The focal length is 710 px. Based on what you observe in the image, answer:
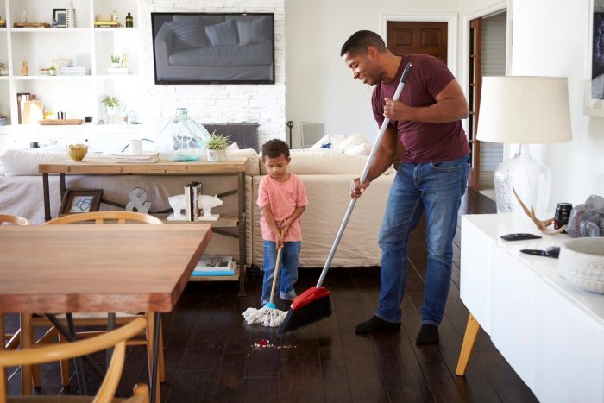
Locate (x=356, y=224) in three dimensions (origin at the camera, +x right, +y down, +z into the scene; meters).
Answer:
(0.34, 0.15, 4.43)

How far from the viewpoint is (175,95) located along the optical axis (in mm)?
8203

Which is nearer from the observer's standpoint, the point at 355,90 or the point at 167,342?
the point at 167,342

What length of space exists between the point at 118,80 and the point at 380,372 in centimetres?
650

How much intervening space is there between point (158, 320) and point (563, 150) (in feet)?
6.33

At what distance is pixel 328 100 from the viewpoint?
8.81 m

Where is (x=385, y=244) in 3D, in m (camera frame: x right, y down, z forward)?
(0.39, 0.20, 3.33)

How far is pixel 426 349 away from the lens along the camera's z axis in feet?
10.5

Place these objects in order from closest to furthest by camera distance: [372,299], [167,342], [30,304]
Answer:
[30,304] → [167,342] → [372,299]

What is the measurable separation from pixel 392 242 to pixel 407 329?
1.61ft

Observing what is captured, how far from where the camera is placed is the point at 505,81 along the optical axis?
271 cm

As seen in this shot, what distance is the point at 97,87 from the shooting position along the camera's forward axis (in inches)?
327

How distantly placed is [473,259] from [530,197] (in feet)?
1.21

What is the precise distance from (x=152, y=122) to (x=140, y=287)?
6813 millimetres

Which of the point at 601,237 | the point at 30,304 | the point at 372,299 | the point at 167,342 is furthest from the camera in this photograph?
the point at 372,299

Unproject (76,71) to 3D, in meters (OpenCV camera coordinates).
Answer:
(-2.63, -1.52, 8.24)

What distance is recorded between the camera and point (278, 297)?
13.2ft

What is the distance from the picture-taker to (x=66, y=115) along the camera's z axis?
859cm

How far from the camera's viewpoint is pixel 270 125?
8.29m

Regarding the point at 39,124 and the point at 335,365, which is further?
the point at 39,124

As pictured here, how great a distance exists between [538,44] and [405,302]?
1532 millimetres

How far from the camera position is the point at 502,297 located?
7.79 feet
